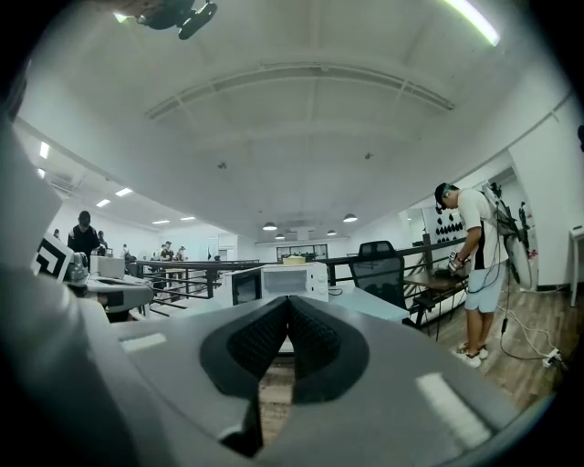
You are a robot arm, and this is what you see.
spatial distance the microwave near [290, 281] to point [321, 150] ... 10 ft.
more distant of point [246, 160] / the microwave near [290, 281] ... Point [246, 160].
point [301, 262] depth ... 3 ft.
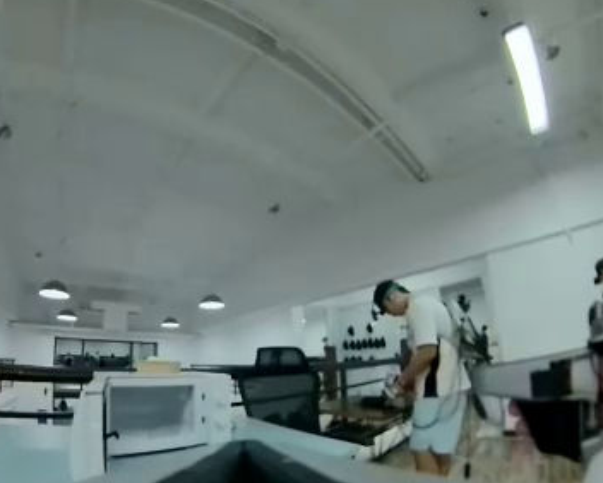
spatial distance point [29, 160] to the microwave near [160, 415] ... 12 ft.
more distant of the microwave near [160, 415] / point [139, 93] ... Point [139, 93].
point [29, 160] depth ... 7 ft.
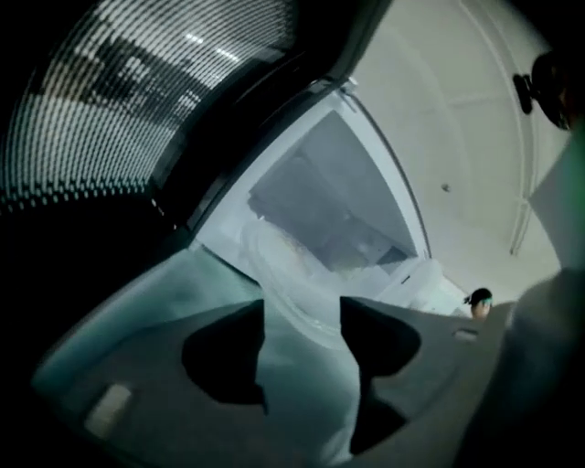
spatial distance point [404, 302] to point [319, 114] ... 1 ft.
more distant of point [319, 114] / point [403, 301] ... Point [403, 301].
